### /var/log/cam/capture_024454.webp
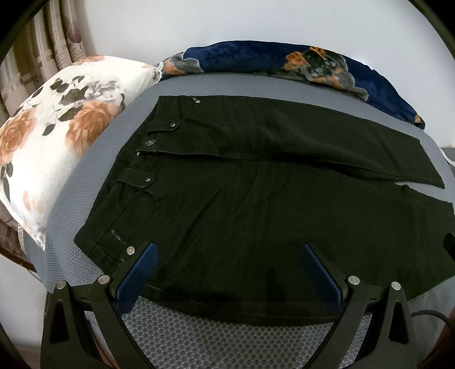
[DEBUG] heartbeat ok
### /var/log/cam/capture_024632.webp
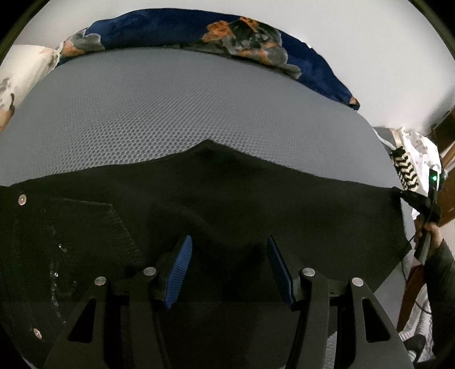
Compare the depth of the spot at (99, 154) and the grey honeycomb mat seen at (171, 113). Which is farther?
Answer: The grey honeycomb mat seen at (171, 113)
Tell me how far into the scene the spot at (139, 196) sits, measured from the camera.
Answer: About 13.2 centimetres
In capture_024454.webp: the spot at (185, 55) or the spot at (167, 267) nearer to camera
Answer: The spot at (167, 267)
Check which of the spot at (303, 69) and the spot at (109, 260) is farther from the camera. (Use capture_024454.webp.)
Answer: The spot at (303, 69)
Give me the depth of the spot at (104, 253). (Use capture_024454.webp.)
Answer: About 15.0 centimetres
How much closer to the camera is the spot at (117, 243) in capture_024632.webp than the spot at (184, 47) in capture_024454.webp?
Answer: 38.2 centimetres
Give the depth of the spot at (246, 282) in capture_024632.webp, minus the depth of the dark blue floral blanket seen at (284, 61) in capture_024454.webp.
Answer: -25.2 centimetres
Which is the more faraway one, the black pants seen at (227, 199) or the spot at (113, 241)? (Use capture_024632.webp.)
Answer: The black pants seen at (227, 199)
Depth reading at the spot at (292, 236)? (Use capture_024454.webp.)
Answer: About 15.8 centimetres
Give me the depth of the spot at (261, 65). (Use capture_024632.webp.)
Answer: About 38.4 centimetres
